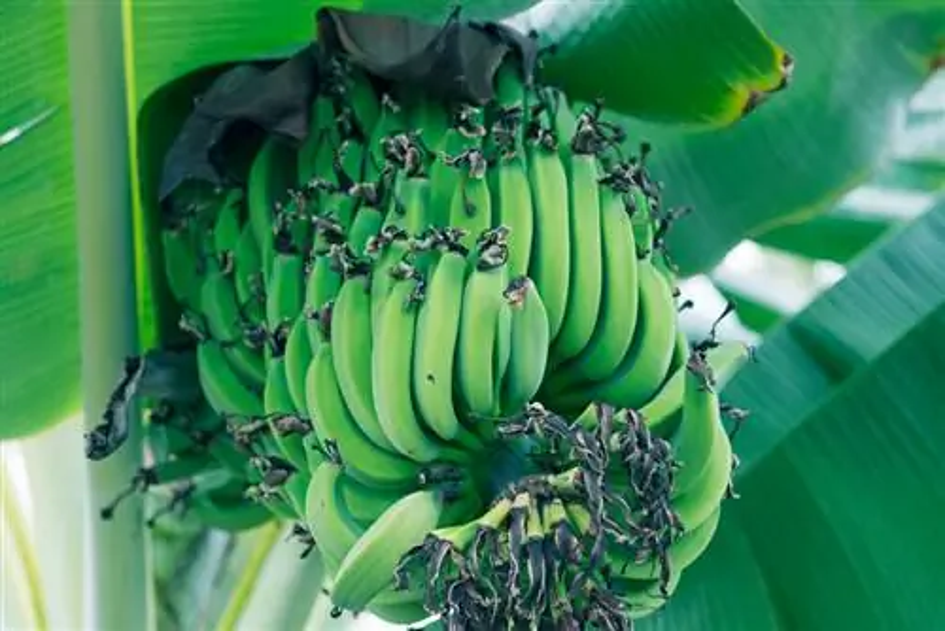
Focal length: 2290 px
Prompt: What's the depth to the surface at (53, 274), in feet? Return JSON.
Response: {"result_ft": 6.2}

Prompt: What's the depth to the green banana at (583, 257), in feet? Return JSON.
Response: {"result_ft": 5.2}

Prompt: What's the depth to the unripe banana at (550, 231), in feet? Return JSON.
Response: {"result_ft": 5.2}

